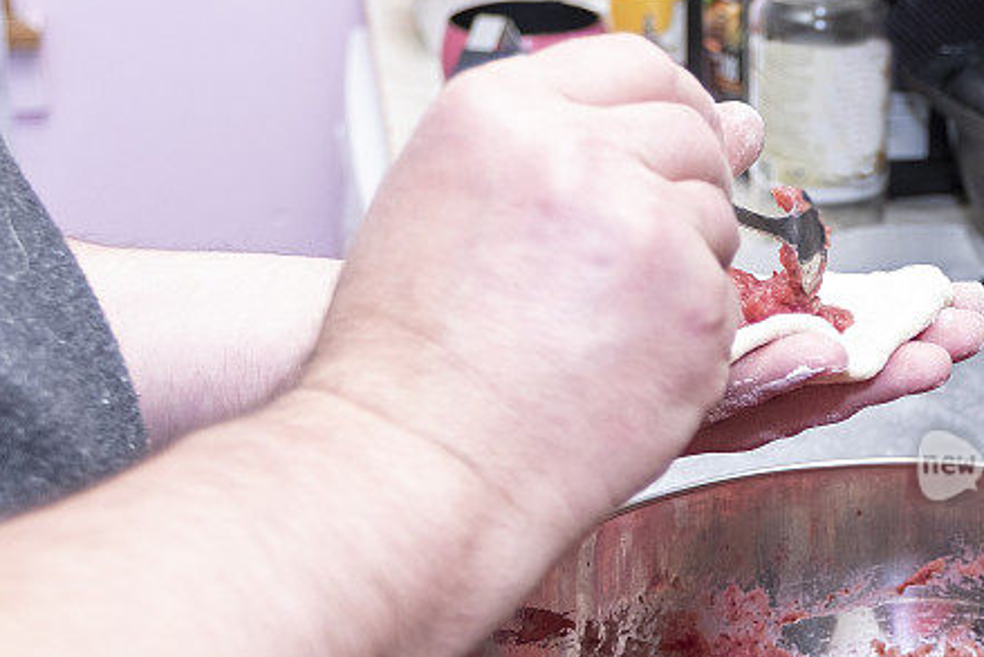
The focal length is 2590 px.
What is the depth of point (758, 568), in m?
1.149
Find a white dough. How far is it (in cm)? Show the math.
Position in the image: (873, 315)
Opposite edges: (729, 350), (951, 292)
Apparent size = √((951 - 729)² + (350 - 292)²) = 229 px
True size ≈ 9.8 cm
Depth = focal length × true size / apparent size = 2590 × 9.8 / 229 = 110.8 cm
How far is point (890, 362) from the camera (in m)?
1.087
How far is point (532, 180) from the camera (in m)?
0.904
